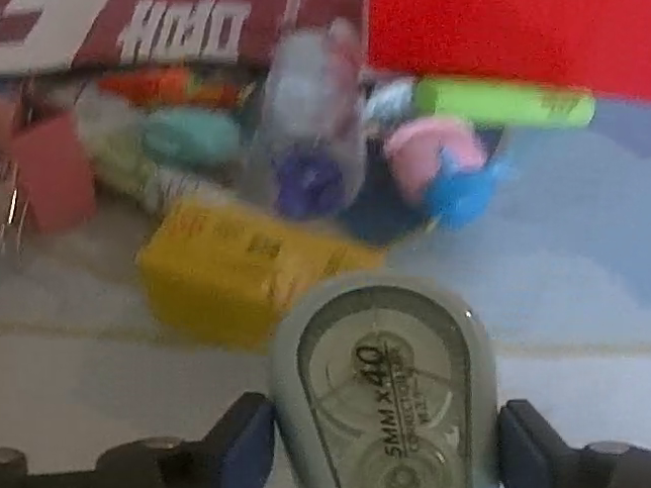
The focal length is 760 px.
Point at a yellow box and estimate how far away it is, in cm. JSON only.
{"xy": [222, 270], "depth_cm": 22.5}
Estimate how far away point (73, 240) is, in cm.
26.8
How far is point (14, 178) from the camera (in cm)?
24.6
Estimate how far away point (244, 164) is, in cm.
29.8
